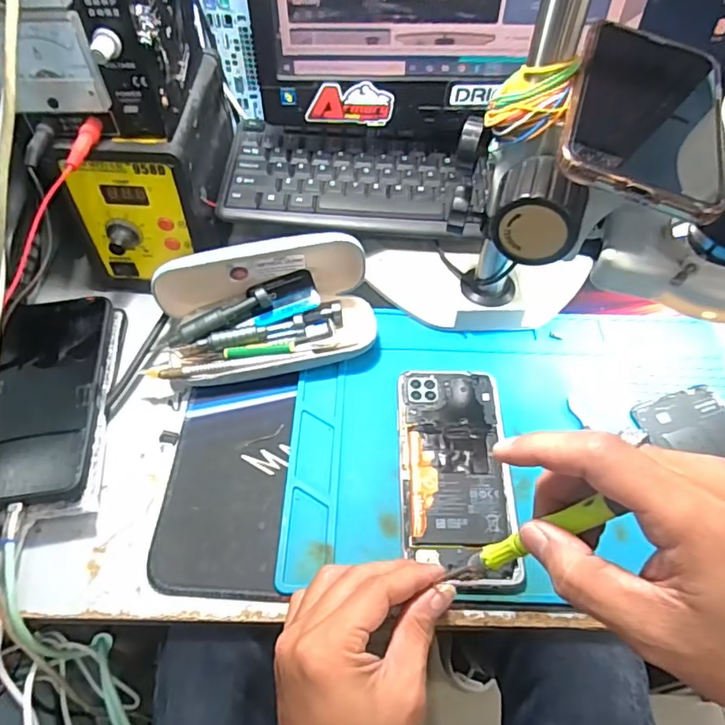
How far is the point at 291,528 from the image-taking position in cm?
36.5

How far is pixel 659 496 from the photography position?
0.643ft

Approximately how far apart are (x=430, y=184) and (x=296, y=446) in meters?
0.254

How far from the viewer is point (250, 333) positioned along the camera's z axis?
0.430 meters

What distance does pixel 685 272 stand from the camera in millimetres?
340

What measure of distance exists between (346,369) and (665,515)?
0.276 meters

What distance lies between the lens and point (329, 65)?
0.435 meters

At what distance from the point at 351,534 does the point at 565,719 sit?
260 millimetres

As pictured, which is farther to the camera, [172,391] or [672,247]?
[172,391]

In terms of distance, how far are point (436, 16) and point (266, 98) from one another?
0.478 feet

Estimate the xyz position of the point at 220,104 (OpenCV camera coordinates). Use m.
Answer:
(-0.125, -0.226, 0.489)

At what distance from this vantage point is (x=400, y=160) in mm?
502

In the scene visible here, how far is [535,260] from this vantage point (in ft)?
1.087

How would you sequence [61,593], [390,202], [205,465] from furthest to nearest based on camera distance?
[390,202] → [205,465] → [61,593]

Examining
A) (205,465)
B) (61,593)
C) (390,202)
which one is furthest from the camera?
(390,202)

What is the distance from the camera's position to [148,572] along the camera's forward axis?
34.8 cm

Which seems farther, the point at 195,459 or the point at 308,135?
the point at 308,135

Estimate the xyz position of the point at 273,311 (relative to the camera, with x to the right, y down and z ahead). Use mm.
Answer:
(-70, -40, 442)

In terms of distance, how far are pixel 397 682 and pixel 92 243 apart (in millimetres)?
386

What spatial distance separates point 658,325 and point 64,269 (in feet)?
1.719

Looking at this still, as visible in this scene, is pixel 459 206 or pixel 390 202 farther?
pixel 390 202

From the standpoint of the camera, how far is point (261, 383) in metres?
0.431

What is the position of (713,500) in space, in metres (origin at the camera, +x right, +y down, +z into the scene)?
(0.121, 0.048, 0.192)
